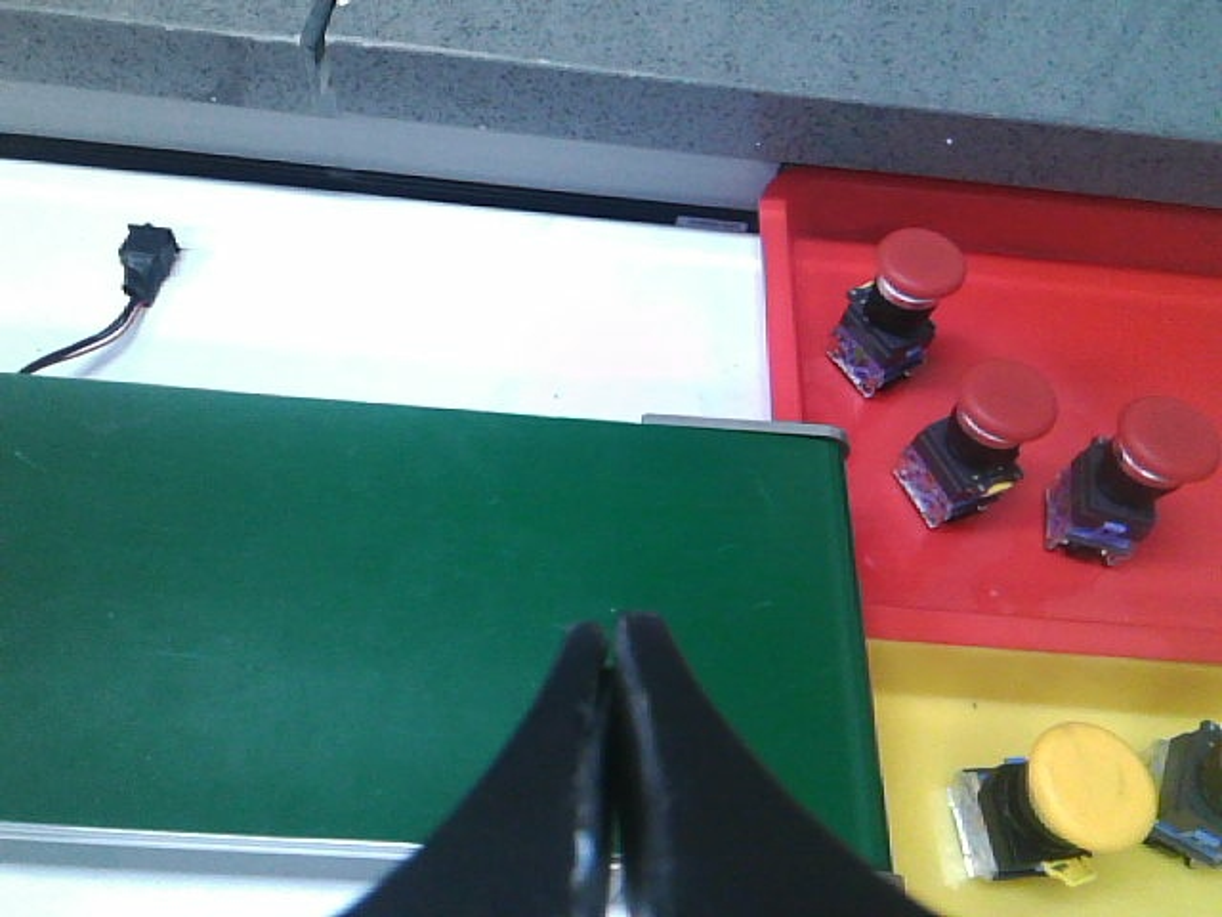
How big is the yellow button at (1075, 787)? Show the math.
Physical size ~ 3.7 cm
Opposite edges: (1028, 787), (1154, 787)
Size in pixels = 1154 - 1028 = 126 px
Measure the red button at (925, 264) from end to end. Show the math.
Physical size ~ 3.5 cm
Opposite edges: (879, 264), (965, 264)
Size in pixels = 965 - 879 = 86 px
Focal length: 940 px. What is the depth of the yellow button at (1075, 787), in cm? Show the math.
Distance = focal length * physical size / size in pixels = 940 * 3.7 / 126 = 27.6 cm
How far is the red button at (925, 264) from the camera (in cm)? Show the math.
Distance = focal length * physical size / size in pixels = 940 * 3.5 / 86 = 38.3 cm
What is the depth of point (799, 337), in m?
0.466
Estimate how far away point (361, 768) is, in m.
0.276
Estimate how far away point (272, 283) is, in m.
0.458
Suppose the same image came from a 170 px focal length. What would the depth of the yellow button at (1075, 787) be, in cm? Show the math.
Distance = focal length * physical size / size in pixels = 170 * 3.7 / 126 = 5.0 cm
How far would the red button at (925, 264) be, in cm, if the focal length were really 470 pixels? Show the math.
Distance = focal length * physical size / size in pixels = 470 * 3.5 / 86 = 19.1 cm
